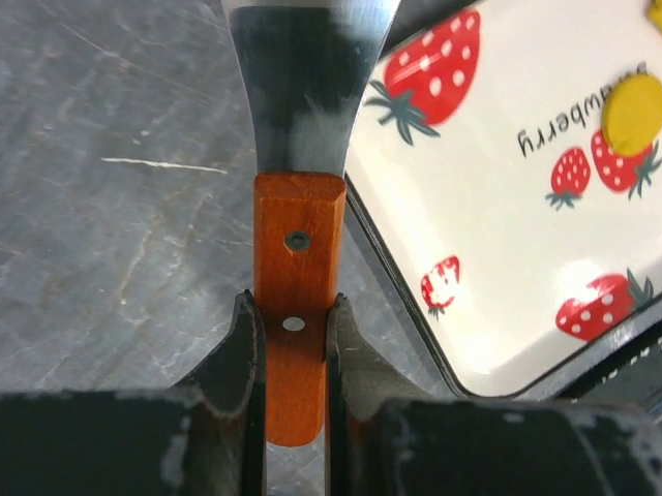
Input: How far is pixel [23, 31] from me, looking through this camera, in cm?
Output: 22.5 centimeters
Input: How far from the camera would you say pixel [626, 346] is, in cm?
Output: 38.0 centimeters
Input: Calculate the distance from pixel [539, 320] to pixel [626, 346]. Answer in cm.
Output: 9.6 centimeters
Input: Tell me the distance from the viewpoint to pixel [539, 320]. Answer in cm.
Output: 34.7 centimeters
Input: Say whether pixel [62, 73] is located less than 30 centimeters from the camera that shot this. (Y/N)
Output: Y
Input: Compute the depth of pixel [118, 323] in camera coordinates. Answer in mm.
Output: 272 millimeters
